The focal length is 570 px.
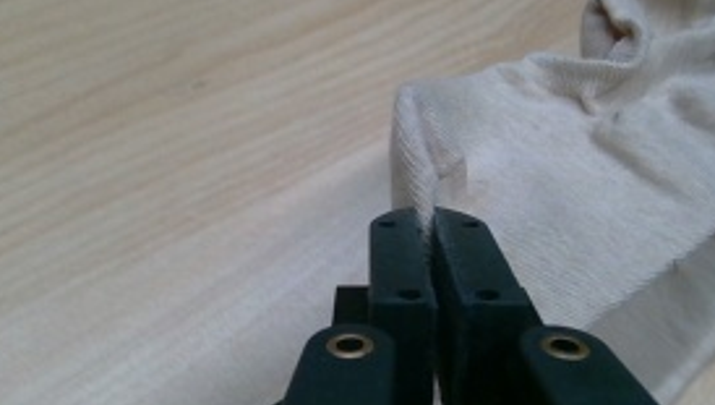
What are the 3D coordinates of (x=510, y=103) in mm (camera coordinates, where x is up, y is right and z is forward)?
(30, 46, 172)

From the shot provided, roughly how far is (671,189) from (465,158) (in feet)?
0.187

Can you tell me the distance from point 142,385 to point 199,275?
3.6 centimetres

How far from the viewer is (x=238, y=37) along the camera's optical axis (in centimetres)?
24.5

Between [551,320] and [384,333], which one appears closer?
[384,333]

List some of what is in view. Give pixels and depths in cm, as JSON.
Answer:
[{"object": "sock", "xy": [622, 158], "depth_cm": 16.2}]

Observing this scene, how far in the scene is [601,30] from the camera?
18.7 centimetres

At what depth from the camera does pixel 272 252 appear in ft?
0.598

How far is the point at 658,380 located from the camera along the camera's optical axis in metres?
0.161

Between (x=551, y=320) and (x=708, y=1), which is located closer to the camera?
(x=551, y=320)

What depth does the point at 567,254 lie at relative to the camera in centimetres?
13.3

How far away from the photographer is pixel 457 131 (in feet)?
0.527

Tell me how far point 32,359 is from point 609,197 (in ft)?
0.536

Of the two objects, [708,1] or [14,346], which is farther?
[708,1]

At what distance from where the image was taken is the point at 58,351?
15.7 cm

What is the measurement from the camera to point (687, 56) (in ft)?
0.577

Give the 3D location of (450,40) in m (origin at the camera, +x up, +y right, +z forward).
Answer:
(0.073, 0.042, 0.257)

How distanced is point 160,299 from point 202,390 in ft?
0.104
